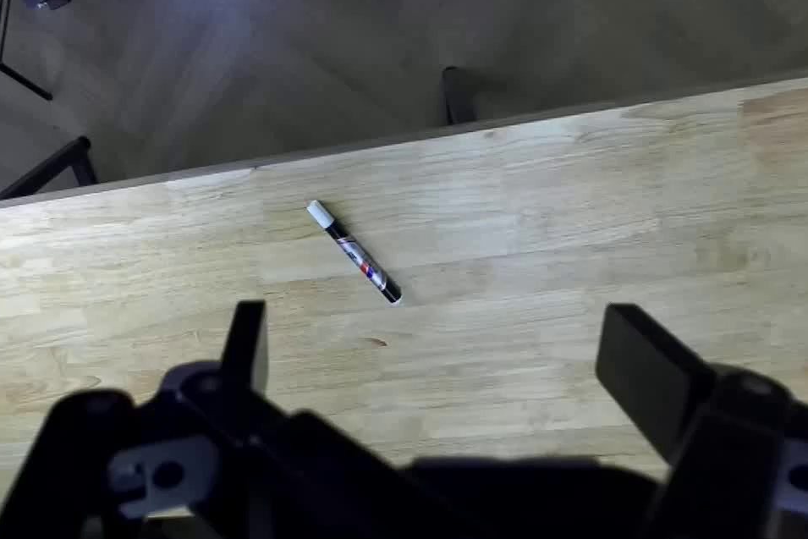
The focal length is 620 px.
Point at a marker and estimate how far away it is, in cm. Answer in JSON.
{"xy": [359, 254], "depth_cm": 64.7}
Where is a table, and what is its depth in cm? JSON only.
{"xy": [30, 348], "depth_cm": 78.8}
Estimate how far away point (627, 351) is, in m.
0.145
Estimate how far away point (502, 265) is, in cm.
65.7
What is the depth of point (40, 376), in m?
0.809
